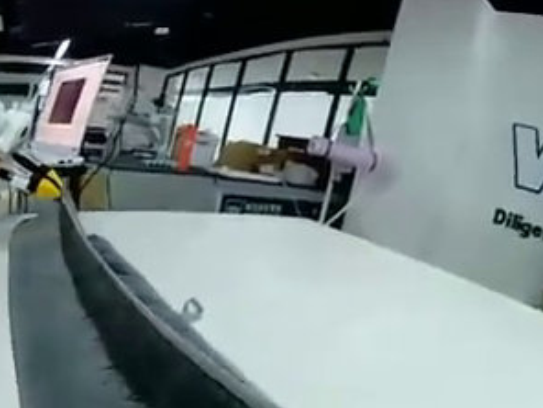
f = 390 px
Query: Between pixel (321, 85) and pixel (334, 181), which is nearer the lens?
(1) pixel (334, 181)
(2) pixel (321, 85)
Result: (1)
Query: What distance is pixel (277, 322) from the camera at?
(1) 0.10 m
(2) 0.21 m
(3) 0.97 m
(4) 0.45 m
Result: (4)
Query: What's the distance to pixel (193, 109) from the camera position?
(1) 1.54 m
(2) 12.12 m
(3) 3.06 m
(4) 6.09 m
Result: (4)
